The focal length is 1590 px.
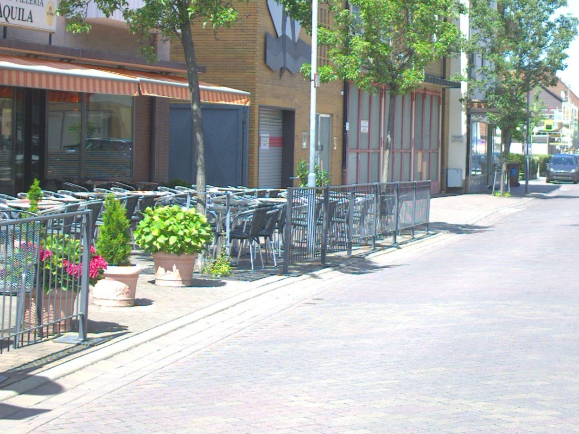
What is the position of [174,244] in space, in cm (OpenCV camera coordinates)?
(-120, 28, 1645)

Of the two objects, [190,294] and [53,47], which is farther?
[53,47]

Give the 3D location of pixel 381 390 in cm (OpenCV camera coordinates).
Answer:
(60, 113, 1038)

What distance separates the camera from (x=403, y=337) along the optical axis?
13.1 m

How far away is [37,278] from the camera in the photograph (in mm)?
11207

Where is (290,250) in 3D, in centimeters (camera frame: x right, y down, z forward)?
(2, 47, 2290)

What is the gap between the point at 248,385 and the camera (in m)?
10.8

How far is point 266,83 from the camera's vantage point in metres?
36.5

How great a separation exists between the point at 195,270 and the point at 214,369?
5169mm

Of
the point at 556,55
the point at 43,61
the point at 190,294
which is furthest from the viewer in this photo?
the point at 556,55

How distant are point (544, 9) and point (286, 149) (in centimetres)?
1778

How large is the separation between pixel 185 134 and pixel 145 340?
24501 millimetres

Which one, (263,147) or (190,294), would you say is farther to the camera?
(263,147)

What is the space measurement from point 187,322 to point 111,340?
1.39 m

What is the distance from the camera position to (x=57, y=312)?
12.6 metres

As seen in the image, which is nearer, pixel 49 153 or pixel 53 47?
pixel 53 47

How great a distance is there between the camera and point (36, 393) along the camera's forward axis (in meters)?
10.2

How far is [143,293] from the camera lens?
48.2 ft

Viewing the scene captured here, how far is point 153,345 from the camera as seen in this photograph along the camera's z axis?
498 inches

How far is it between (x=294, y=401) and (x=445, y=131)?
43.4 m

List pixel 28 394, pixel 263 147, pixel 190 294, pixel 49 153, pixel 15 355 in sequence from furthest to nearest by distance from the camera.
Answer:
pixel 263 147, pixel 49 153, pixel 190 294, pixel 15 355, pixel 28 394

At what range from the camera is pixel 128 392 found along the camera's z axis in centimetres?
1043

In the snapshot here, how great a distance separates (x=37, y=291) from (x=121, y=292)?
6.97 feet
